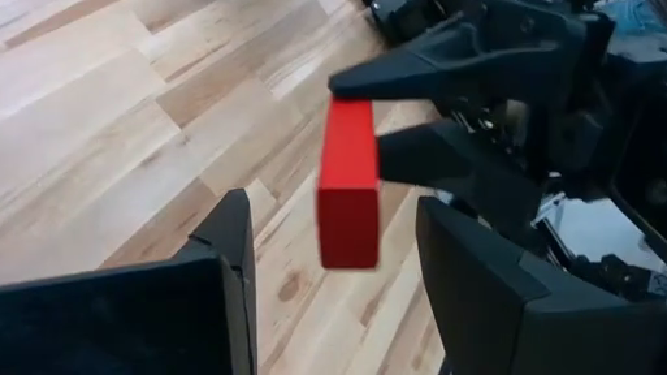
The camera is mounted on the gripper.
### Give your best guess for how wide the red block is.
The red block: about 1.8 cm.

